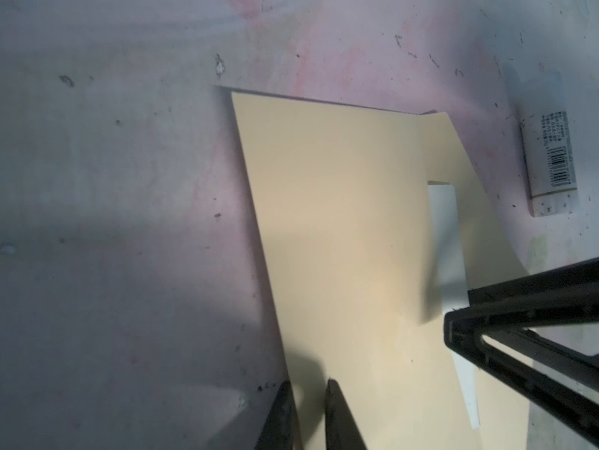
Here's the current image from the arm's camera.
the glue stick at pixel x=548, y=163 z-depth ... 18.2 centimeters
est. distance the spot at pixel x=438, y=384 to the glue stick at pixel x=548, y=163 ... 17.3 centimeters
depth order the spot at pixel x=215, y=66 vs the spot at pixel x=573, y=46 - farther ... the spot at pixel x=573, y=46
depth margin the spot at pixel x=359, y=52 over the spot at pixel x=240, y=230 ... 4.0 centimeters
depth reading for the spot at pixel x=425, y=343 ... 12.2 centimeters
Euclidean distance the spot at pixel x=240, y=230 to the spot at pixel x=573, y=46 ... 40.4 centimeters
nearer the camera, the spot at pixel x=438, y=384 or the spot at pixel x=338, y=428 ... the spot at pixel x=338, y=428
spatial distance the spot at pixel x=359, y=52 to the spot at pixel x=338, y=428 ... 15.3 centimeters
